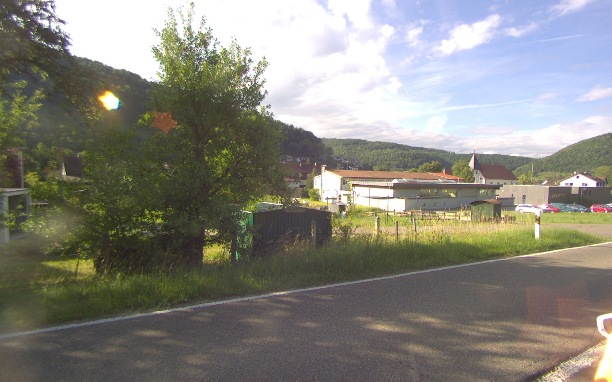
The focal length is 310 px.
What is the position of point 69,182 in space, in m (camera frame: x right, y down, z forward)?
(-5.20, -0.23, 6.81)

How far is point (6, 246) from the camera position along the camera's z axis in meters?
11.7

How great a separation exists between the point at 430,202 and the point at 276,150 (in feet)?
188

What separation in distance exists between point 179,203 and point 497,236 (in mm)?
8697

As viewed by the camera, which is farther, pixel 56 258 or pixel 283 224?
pixel 56 258

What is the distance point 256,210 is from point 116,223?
3333 millimetres

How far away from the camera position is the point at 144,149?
5910 mm

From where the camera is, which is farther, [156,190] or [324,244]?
[324,244]

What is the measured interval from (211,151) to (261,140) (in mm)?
1478

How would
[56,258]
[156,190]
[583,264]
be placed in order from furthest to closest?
[56,258] → [583,264] → [156,190]

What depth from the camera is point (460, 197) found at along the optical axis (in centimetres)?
6698

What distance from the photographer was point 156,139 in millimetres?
6143

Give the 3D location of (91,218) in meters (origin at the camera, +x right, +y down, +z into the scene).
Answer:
(-4.31, 0.48, 6.22)

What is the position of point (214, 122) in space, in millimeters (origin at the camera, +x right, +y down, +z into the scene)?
(-1942, -1400, 6468)

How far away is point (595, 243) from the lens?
9.91 metres

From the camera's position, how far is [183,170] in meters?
5.72

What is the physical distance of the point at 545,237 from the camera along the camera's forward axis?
9599mm

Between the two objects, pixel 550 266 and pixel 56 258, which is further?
pixel 56 258

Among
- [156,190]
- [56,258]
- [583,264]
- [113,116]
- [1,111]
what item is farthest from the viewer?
[56,258]

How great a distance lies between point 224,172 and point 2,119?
7011mm

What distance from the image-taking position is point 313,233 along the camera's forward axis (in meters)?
8.39

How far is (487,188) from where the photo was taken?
70661 millimetres

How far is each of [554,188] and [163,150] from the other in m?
98.4
